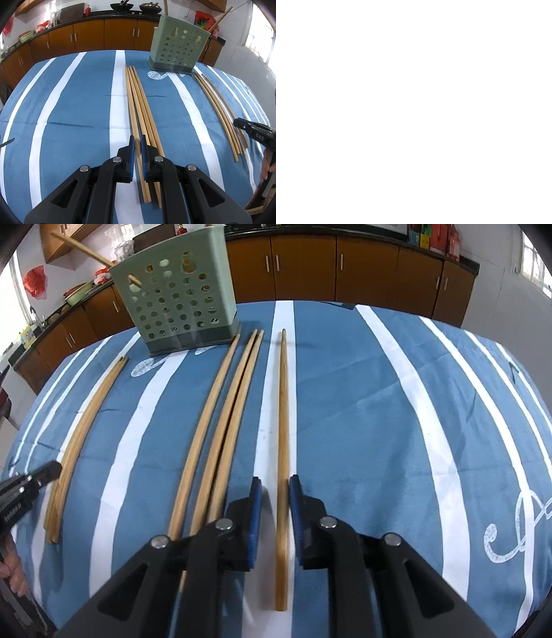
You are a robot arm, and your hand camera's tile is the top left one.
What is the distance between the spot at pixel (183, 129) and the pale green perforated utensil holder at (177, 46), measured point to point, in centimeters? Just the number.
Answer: 18.7
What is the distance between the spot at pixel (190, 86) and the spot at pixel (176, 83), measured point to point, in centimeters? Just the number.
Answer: 4.0
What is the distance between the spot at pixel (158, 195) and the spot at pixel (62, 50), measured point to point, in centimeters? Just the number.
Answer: 157.8
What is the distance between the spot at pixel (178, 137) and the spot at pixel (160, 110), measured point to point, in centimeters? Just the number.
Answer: 5.3
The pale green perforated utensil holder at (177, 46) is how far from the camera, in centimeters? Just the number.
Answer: 20.1
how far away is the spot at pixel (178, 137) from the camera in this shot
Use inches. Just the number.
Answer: 5.6
